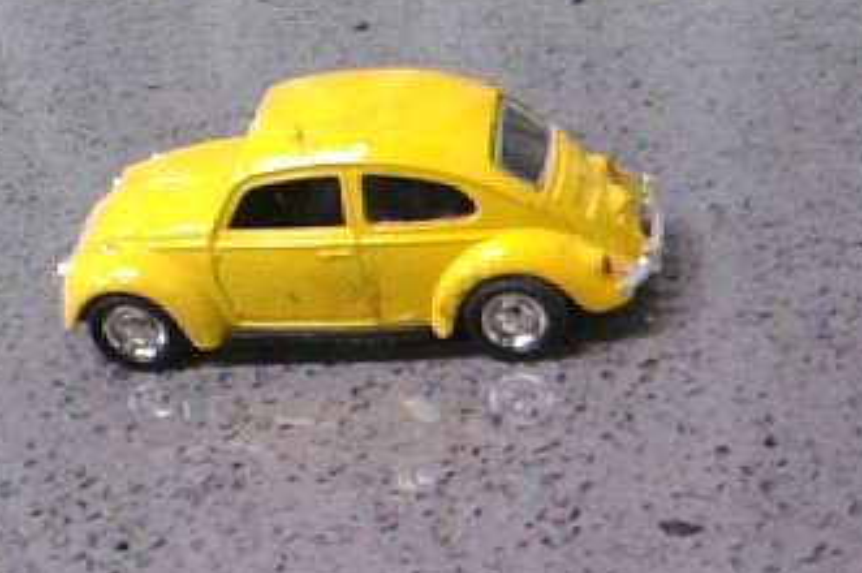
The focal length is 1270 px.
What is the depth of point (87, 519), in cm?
20.4
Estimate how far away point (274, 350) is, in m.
0.236
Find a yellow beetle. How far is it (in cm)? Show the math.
Pixel: (384, 199)
Edges: (88, 224), (655, 208)
Size in pixels = √((655 - 88)² + (224 - 208)²) = 567 px
Physical size ≈ 10.4 cm
Depth = focal length · physical size / size in pixels = 1270 · 10.4 / 567 = 23.3 cm
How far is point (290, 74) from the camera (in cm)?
33.1
